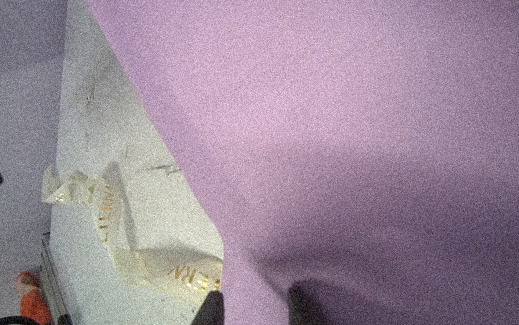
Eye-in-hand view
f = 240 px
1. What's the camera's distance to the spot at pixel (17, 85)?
0.399m from the camera.
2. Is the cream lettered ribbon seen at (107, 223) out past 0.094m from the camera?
Yes.
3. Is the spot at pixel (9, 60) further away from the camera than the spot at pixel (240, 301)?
Yes.
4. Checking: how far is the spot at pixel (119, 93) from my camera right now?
Approximately 0.232m.
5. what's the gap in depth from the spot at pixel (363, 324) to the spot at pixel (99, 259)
It's 0.177m deeper.
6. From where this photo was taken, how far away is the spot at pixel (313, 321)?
It's 0.074m away.
